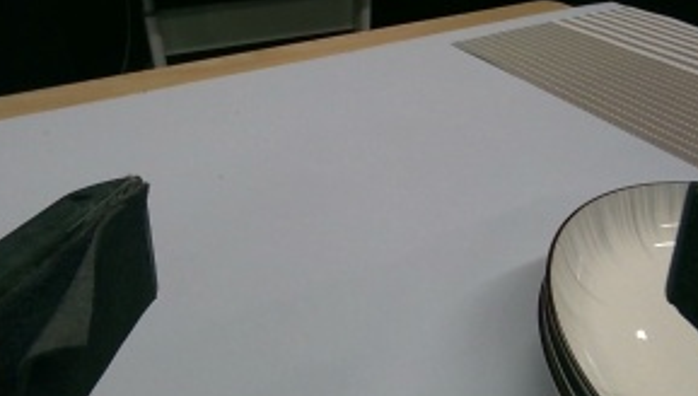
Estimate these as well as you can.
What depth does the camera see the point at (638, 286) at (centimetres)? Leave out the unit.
24.0
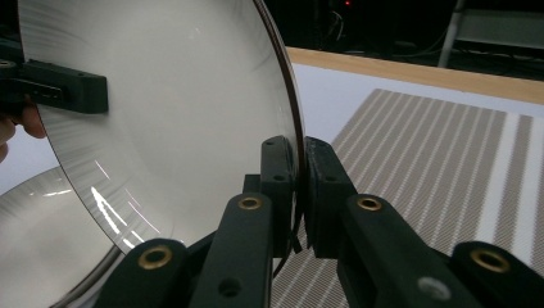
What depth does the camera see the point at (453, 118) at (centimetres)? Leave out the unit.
31.9
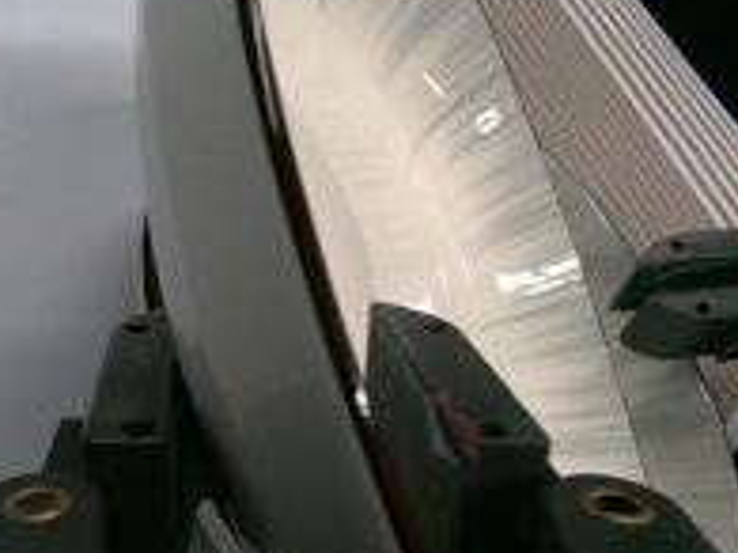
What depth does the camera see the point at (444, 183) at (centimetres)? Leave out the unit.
21.8
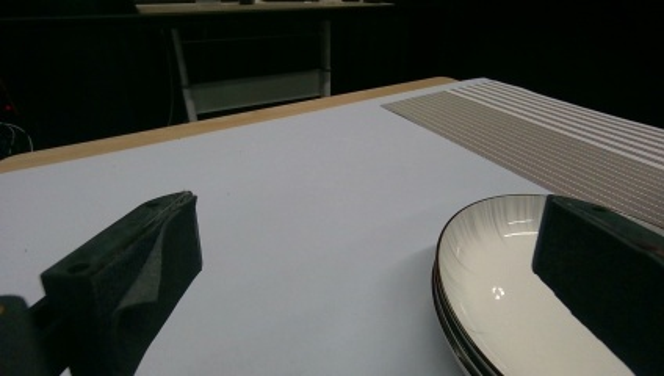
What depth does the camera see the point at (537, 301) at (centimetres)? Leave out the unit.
22.5
